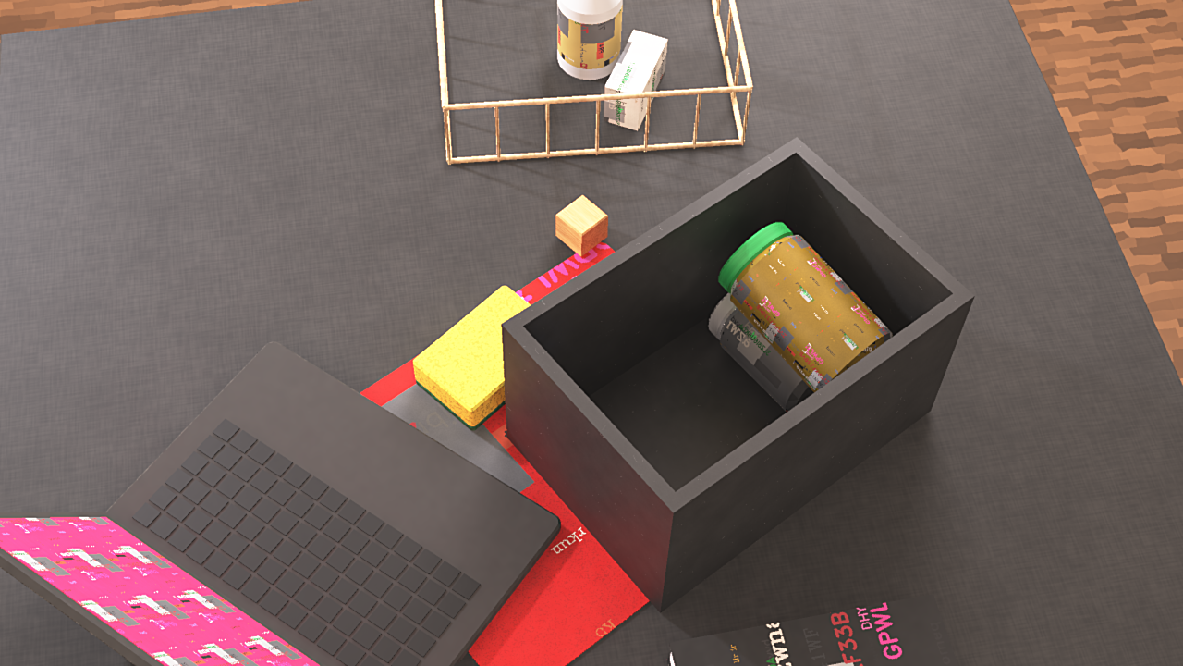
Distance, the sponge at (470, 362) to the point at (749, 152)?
approximately 1.2 feet
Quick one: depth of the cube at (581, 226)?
approximately 4.6 feet
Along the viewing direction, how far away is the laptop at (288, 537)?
approximately 4.1 feet
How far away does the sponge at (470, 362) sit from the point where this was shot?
approximately 4.3 feet
